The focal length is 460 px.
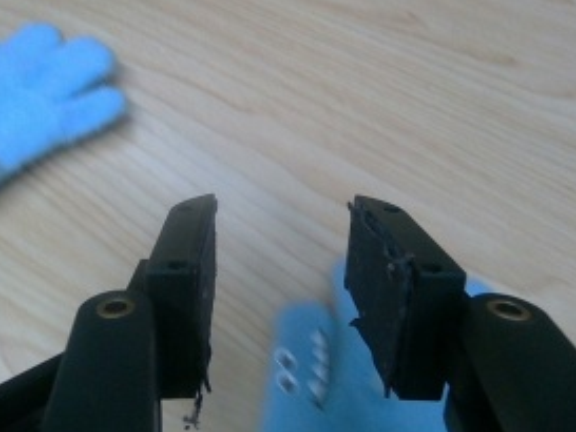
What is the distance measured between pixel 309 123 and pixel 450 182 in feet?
0.205

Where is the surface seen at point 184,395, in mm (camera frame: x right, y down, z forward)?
(-18, 30, 76)

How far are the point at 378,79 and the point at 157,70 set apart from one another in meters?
0.101

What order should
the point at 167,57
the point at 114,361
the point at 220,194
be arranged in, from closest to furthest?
the point at 114,361, the point at 220,194, the point at 167,57

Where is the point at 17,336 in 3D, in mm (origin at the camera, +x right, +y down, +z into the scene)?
(-92, 41, 146)

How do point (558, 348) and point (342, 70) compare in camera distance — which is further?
point (342, 70)

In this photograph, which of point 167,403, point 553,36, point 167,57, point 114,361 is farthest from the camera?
point 553,36

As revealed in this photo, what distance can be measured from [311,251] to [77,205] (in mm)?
92

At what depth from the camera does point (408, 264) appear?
0.078m

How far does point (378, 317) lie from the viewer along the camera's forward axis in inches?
3.47

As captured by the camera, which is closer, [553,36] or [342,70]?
[342,70]

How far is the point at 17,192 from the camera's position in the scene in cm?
16.9

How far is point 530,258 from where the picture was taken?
0.183 m

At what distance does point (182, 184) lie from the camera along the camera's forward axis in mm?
179

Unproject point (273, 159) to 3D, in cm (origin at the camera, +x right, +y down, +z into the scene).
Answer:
(-0.7, -2.3, 18.9)

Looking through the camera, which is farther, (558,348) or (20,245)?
(20,245)

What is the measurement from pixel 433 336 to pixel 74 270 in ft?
0.423

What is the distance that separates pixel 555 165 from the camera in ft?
0.667

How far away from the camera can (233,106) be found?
19.8cm

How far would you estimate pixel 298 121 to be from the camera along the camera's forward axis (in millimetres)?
199

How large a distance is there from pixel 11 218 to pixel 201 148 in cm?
7.8

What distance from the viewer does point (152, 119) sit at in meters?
0.191

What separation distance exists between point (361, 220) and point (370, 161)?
0.100 m
